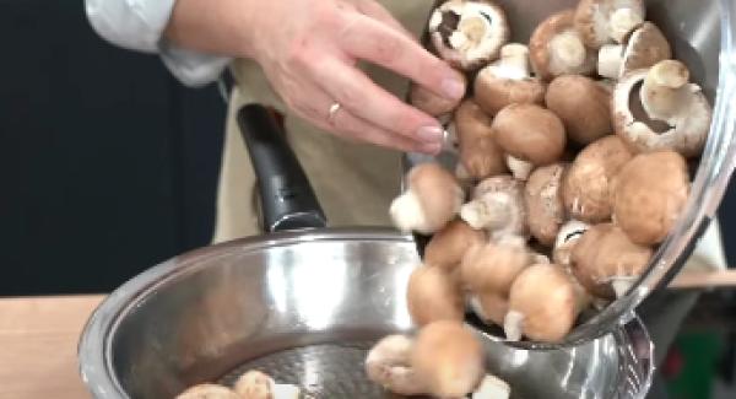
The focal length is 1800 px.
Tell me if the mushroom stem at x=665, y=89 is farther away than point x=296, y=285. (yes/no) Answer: No
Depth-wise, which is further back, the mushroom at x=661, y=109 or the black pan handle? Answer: black pan handle
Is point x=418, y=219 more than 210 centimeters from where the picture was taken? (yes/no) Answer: No
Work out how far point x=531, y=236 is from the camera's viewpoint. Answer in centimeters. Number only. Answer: 96.4
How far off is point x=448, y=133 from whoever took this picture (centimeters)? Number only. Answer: 101.6
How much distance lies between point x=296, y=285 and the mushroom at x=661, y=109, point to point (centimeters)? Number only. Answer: 32.2
